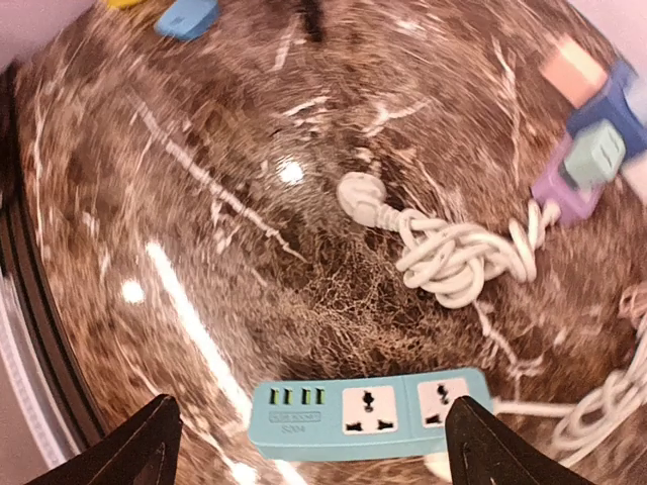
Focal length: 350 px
Taken left-right from the claw, the teal socket block located at 374,418 is located 1.5 inches right.
To be aimed dead at the teal socket block located at 374,418, I should move in my camera view down.
Ignoring sideways offset, the teal socket block located at 374,418 is ahead of the fingertips along the approach axis by 2.6 inches.
From the fingertips, the distance to the blue plug located at 187,19 comes to 15.8 inches.
